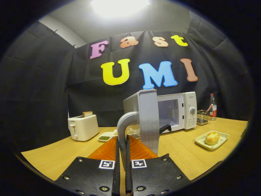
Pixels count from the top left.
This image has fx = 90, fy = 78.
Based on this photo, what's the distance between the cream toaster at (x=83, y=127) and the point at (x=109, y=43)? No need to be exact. Straight line: 111 centimeters.
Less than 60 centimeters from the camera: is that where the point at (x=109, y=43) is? No
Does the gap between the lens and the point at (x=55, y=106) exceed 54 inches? No
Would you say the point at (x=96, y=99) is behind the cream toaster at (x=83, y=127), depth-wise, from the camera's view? Yes
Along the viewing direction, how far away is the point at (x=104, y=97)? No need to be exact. Its depth is about 81 centimeters.
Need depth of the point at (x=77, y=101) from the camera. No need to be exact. Somewhere near 84 centimeters.
